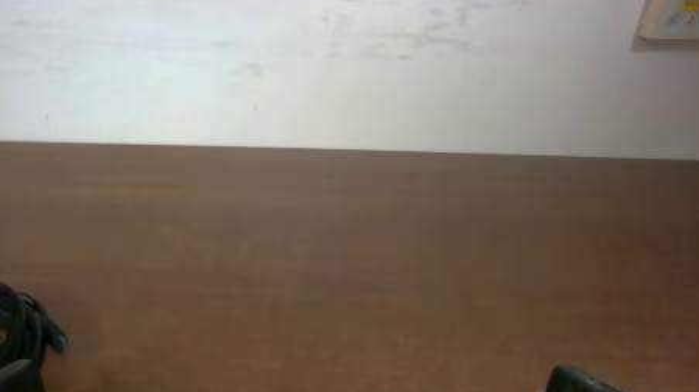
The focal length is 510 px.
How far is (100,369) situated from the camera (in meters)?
0.30

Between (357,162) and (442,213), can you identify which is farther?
(357,162)

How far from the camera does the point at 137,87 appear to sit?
0.59 m

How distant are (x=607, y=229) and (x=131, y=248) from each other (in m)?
0.44

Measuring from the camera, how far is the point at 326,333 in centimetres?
35.0

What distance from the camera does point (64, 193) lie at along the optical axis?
0.50 meters

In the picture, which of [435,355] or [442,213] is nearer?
[435,355]

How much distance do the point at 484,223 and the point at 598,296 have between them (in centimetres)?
12.2

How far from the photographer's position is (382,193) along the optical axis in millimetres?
543

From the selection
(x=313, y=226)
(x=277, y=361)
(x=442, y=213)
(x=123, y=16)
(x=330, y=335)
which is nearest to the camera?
(x=277, y=361)

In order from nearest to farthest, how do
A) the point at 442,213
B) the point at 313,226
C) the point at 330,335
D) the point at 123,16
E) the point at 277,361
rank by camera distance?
the point at 277,361 < the point at 330,335 < the point at 313,226 < the point at 442,213 < the point at 123,16

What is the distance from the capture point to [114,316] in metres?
0.35

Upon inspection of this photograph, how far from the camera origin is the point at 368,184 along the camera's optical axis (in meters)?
0.56

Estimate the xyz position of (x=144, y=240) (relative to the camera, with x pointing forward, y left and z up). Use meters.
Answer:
(0.436, 0.185, -0.040)

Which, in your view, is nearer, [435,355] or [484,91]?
[435,355]

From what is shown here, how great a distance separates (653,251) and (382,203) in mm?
243

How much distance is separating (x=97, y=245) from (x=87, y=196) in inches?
3.93

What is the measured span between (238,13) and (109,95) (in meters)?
0.19

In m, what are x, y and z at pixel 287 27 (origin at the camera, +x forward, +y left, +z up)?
(0.566, 0.071, 0.188)

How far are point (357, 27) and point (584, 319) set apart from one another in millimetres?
371

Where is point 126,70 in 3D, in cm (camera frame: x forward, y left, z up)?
(57.8, 26.4, 14.9)

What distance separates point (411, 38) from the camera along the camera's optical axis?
57.7 cm

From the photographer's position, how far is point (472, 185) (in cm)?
56.9
